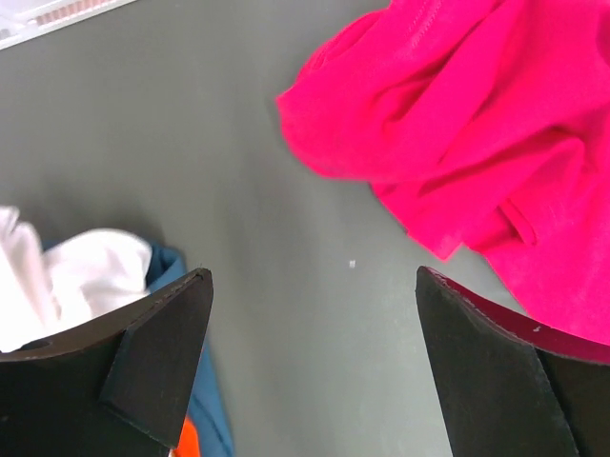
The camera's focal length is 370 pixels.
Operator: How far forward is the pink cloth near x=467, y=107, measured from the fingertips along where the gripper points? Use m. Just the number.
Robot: 0.092
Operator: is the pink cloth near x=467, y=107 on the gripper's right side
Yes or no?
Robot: Yes.
